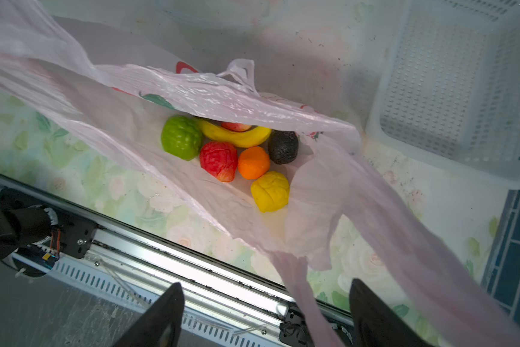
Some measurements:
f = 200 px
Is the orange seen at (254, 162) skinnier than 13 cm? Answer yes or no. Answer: yes
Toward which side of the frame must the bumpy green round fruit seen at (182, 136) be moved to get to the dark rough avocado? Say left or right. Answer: right
